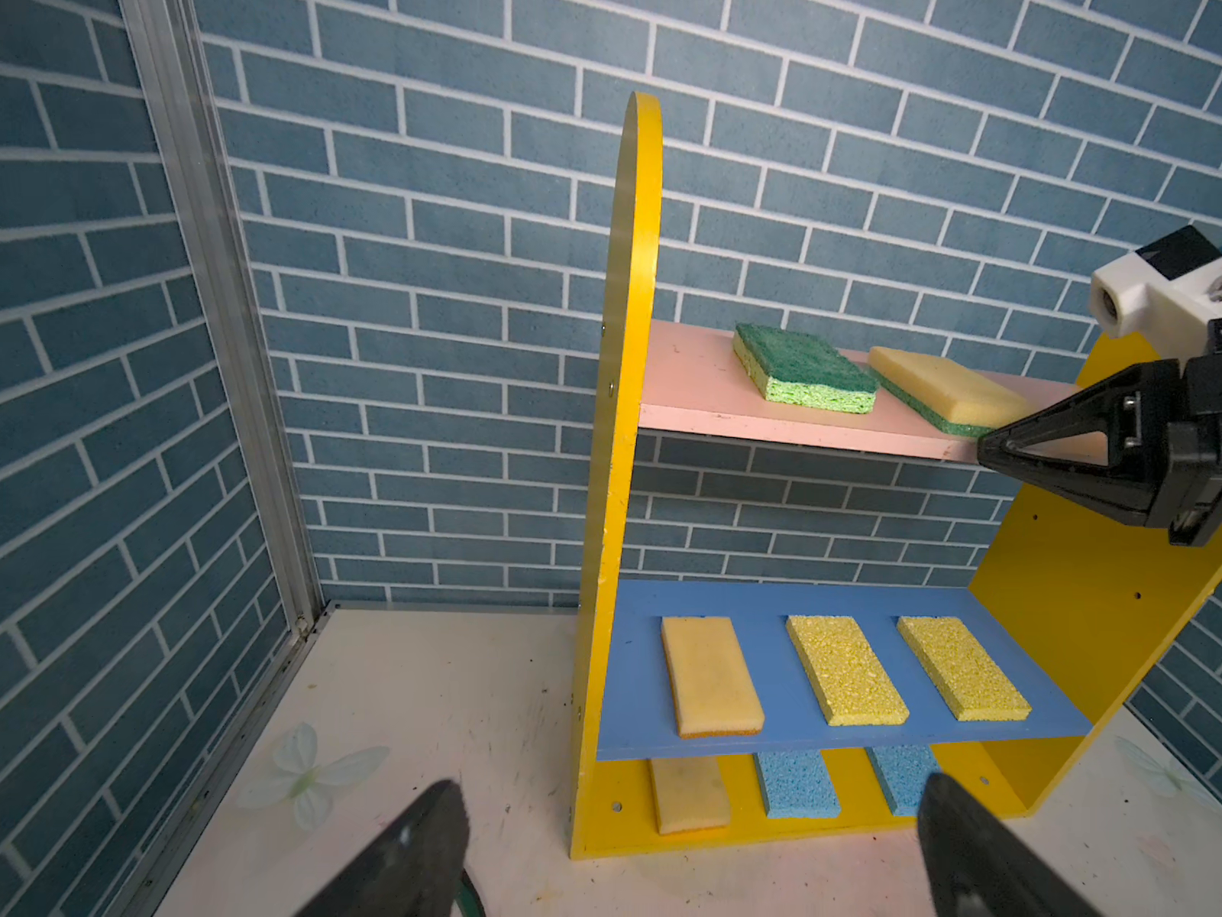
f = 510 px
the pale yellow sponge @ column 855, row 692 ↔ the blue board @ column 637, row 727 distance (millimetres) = 203
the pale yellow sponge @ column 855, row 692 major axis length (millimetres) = 112
